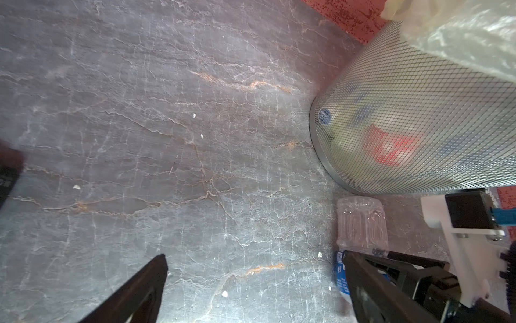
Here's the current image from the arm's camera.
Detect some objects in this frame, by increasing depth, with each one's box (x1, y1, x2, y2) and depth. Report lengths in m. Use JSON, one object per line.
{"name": "mesh metal trash bin", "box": [309, 22, 516, 194], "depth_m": 0.204}
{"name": "clear plastic bottle", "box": [337, 196, 389, 303], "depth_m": 0.273}

